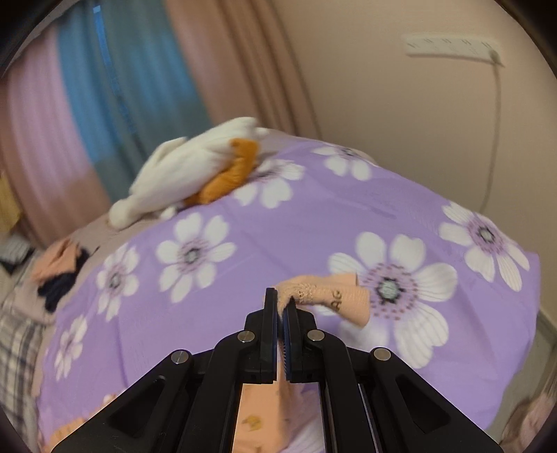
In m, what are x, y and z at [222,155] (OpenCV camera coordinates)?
(-0.158, -0.243, 0.574)

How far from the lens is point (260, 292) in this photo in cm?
39.2

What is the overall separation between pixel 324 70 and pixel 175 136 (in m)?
1.00

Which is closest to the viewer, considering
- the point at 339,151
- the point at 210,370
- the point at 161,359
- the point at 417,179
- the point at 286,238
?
the point at 210,370

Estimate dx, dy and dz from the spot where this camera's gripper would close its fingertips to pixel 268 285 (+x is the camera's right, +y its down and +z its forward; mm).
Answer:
(-18, 50, 271)

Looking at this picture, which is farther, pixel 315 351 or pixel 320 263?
pixel 320 263

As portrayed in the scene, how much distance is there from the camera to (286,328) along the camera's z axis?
90mm

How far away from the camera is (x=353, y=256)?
389 millimetres

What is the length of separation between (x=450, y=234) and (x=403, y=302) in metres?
0.18

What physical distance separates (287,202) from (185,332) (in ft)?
1.36

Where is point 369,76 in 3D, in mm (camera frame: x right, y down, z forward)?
(453, -802, 760)

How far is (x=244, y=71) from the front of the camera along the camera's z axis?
1065 mm

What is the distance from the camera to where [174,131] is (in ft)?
3.59

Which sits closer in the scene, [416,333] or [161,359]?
[416,333]

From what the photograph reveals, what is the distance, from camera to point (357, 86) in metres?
0.88

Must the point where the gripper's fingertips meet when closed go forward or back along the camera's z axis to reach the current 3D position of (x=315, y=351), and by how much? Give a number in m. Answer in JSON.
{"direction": "back", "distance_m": 0.055}

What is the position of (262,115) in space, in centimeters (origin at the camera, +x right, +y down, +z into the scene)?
(-10.1, -83.1, 126.6)

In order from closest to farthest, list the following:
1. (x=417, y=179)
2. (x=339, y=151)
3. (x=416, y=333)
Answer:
(x=416, y=333) → (x=339, y=151) → (x=417, y=179)

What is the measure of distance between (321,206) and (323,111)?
3.511 ft

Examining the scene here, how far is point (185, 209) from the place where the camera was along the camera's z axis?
2.200 feet

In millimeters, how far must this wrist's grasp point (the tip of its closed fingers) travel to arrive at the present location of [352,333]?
206

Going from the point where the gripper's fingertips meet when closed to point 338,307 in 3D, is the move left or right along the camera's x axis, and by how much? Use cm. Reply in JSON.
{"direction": "right", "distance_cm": 3.5}

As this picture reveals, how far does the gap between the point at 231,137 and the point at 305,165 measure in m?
0.24

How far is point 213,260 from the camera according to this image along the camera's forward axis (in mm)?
512

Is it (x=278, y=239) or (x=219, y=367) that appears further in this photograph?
(x=278, y=239)

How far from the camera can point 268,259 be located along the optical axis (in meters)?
0.45

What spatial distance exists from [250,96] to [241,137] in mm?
884
